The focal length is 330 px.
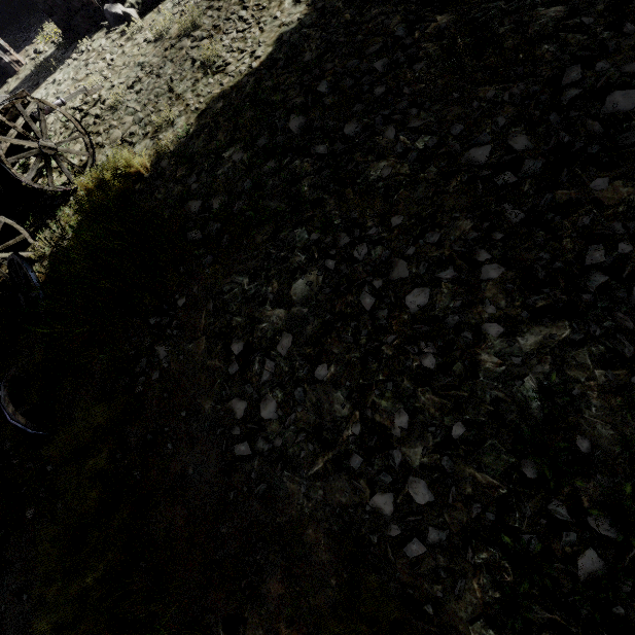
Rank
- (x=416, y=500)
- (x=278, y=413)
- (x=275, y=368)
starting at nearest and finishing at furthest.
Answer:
(x=416, y=500)
(x=278, y=413)
(x=275, y=368)

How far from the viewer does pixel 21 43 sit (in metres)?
8.81

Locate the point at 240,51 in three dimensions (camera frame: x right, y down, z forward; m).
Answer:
(-1.15, -3.96, 5.01)

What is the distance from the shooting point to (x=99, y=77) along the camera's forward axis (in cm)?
625

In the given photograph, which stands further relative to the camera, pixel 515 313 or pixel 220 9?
pixel 220 9

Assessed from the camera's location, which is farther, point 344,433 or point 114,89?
point 114,89

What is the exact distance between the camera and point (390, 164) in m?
3.19

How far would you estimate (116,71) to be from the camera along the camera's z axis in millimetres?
6312

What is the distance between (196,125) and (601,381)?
17.6ft

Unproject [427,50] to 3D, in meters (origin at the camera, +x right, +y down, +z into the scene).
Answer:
(1.19, -2.87, 3.59)

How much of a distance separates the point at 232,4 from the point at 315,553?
787cm

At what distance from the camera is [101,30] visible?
737 centimetres

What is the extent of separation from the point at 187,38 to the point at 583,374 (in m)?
7.48

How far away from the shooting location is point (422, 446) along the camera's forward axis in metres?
2.19

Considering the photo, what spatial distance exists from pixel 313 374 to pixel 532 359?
5.09 ft

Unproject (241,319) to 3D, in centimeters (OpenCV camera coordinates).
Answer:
(-73, 3, 316)

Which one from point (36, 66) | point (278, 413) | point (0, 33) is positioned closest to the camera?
point (278, 413)

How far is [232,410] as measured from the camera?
2.83m

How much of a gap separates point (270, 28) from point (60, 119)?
4418 mm

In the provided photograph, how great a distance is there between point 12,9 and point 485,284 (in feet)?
49.3

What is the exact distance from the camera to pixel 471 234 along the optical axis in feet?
8.50

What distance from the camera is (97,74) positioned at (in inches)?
259

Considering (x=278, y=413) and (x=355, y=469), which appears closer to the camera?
(x=355, y=469)
